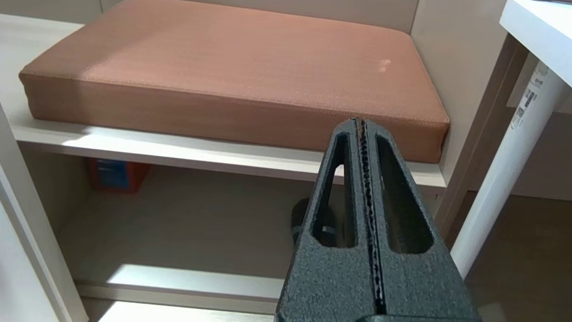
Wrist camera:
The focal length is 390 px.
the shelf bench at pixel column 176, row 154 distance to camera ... 24.4 inches
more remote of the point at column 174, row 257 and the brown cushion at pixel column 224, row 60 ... The point at column 174, row 257
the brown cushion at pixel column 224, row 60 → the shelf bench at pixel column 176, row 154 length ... 7.4 inches
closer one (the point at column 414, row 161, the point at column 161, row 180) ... The point at column 414, row 161
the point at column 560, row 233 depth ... 41.9 inches
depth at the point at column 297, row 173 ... 24.0 inches
